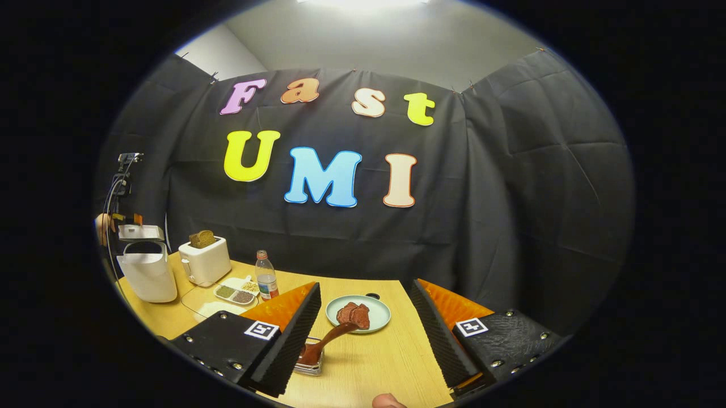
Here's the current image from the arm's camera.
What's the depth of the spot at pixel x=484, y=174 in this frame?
~29.3 in

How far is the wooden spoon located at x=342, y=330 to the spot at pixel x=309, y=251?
~24.6 in

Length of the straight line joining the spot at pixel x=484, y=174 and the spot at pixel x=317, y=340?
~39.2 in

